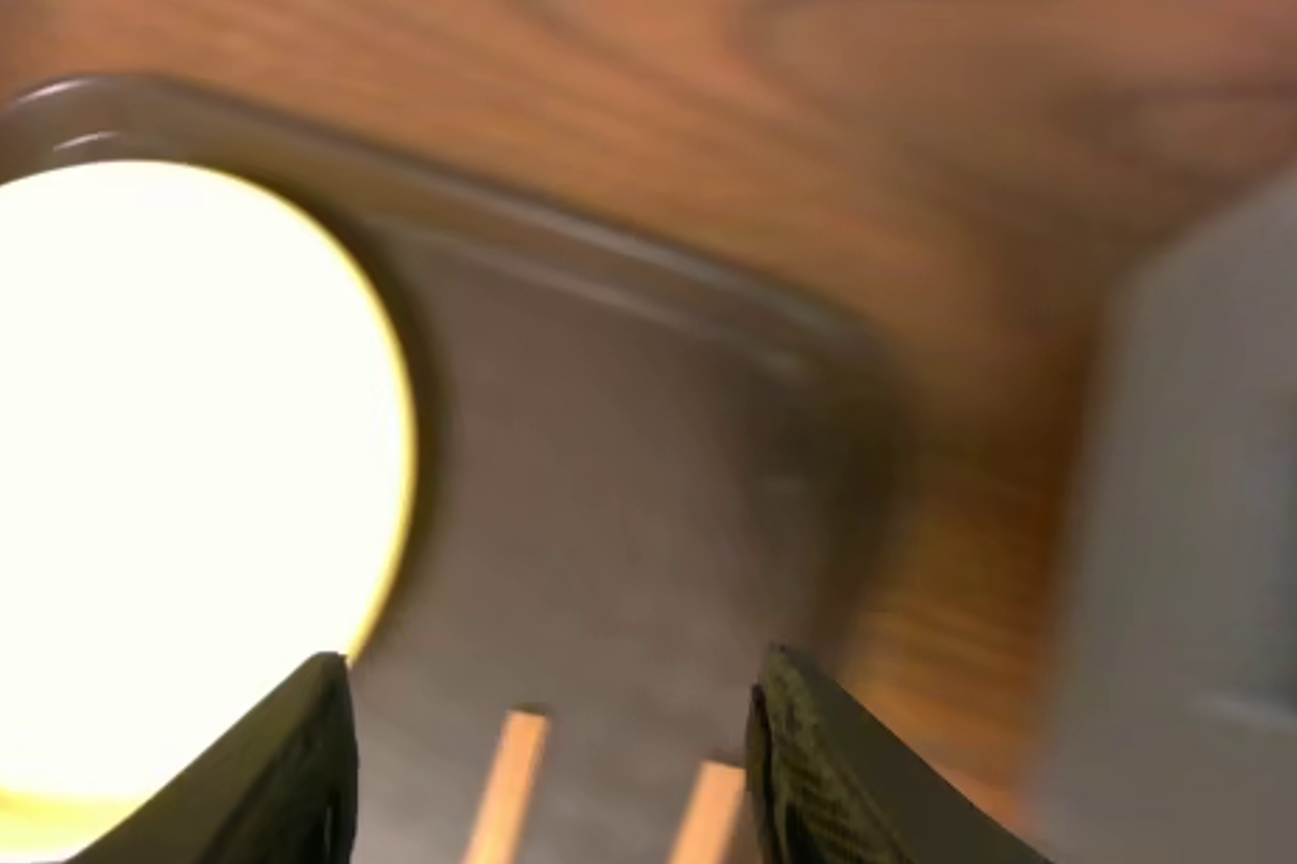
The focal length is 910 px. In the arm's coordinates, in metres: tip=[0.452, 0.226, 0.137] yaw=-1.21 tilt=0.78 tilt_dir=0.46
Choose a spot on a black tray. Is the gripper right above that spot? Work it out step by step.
Black tray: pixel (666, 418)
Spot straight below the gripper: (595, 726)
Error right in the picture ~ 0.021 m
Error up in the picture ~ 0.080 m
Picture right, in the arm's axes = (cos(yaw), sin(yaw)) = (cos(-1.21), sin(-1.21)) = (0.353, -0.936)
Picture up, in the arm's axes = (-sin(yaw), cos(yaw)) = (0.936, 0.353)
Move = error right * picture right + error up * picture up = 0.021 * (0.353, -0.936) + 0.080 * (0.936, 0.353) = (0.082, 0.009) m
New position = tip + move = (0.452, 0.226) + (0.082, 0.009) = (0.534, 0.235) m
Length of the move = sqrt(0.082**2 + 0.009**2) = 0.082 m
Lined up (within 0.02 m)? 0.082 >= 0.02, so no
